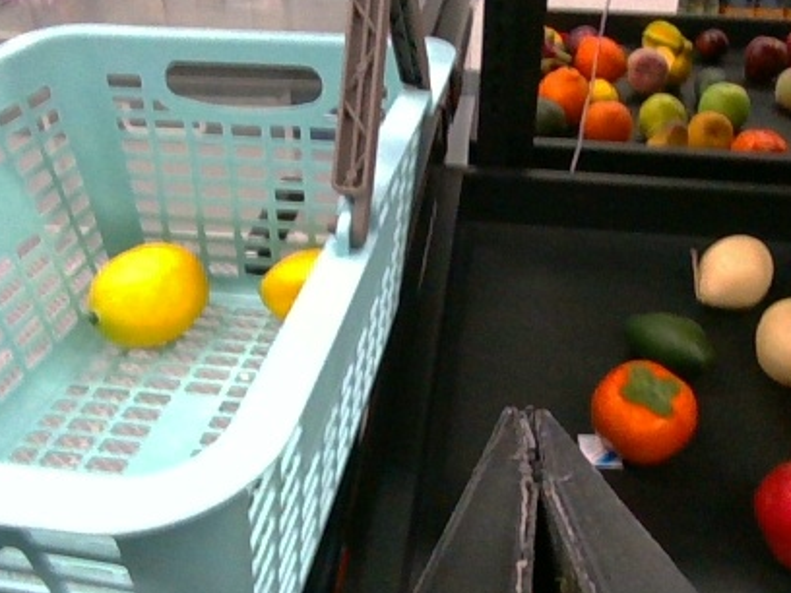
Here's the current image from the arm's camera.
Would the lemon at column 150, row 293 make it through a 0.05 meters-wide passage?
no

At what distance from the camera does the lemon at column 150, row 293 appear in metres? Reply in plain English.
Maybe 0.492 meters.

